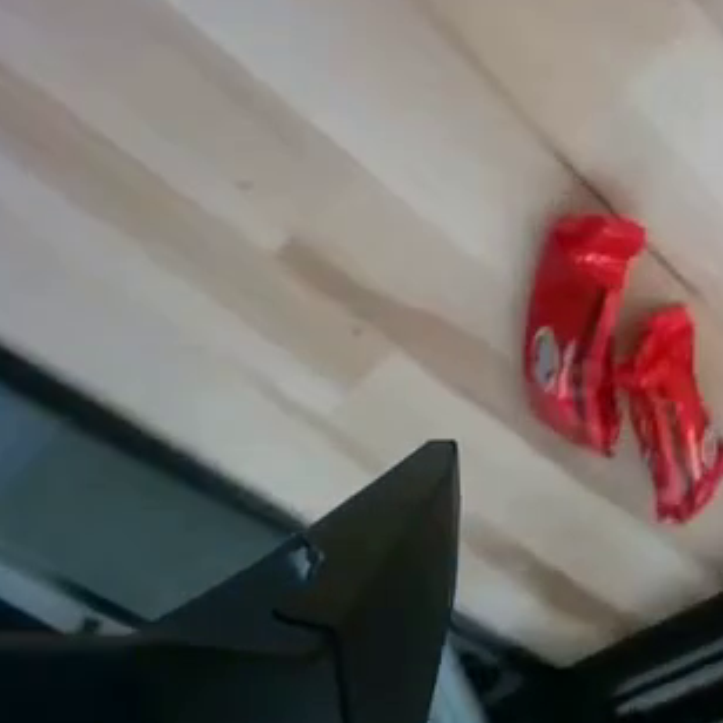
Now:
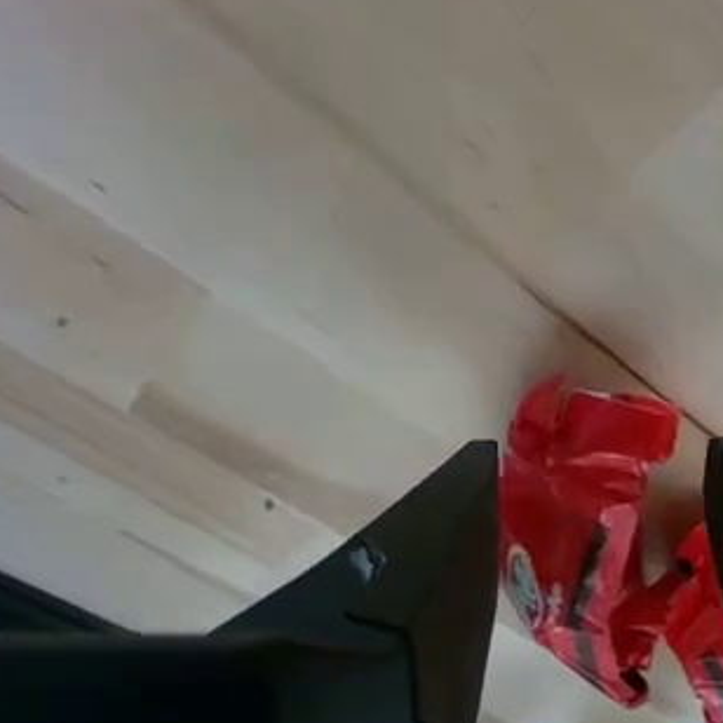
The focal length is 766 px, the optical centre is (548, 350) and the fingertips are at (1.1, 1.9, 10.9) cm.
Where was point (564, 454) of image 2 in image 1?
[579, 252]
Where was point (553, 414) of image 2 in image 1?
[574, 228]
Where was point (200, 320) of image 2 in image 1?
[340, 180]
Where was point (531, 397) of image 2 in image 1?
[558, 221]
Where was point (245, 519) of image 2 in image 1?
[335, 347]
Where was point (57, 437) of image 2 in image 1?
[210, 283]
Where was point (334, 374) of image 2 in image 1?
[427, 217]
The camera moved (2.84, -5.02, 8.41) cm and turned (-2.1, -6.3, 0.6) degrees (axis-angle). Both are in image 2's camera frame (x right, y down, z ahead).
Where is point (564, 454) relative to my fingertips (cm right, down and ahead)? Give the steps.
Same point in image 1: (579, 252)
Lens distortion: small
Corrected for the turn = (579, 252) rotated by (2.1, 6.3, -0.6) degrees = (663, 221)
Shift in y = 221 - 454 = -233 px
Pixels from centre = 221 - 350 = -129 px
Depth = (focal length * move down - pixels from centre * move ahead) / shift = (766 * (-5.02) - (-129) * 8.41) / (-233) = (-3845.32 - (-1084.89)) / (-233) = -2760.43 / (-233) = 11.8 cm
Right of the camera = (x - centre x) * depth / focal length = (564 - 548) * 11.8 / 766 = 0.2 cm
Down from the camera = (y - centre y) * depth / focal length = (454 - 350) * 11.8 / 766 = 1.6 cm
From the fingertips = (right, down, depth) - fingertips = (0.2, 1.6, 11.8) - (1.1, 1.9, 10.9) = (-0.9, -0.3, 0.9) cm
Is that point where the fingertips would close? maybe
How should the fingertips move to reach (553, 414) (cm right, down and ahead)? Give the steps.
Same point in image 1: (574, 228)
Lens distortion: small
Corrected for the turn = (574, 228) rotated by (2.1, 6.3, -0.6) degrees = (658, 197)
Shift in y = 197 - 414 = -217 px
Pixels from centre = 197 - 350 = -153 px
Depth = (focal length * move down - pixels from centre * move ahead) / shift = (766 * (-5.02) - (-153) * 8.41) / (-217) = (-3845.32 - (-1286.73)) / (-217) = -2558.59 / (-217) = 11.8 cm
Right of the camera = (x - centre x) * depth / focal length = (553 - 548) * 11.8 / 766 = 0.1 cm
Down from the camera = (y - centre y) * depth / focal length = (414 - 350) * 11.8 / 766 = 1.0 cm
From the fingertips = (right, down, depth) - fingertips = (0.1, 1.0, 11.8) - (1.1, 1.9, 10.9) = (-1.0, -0.9, 0.9) cm
Is that point where the fingertips would close? maybe
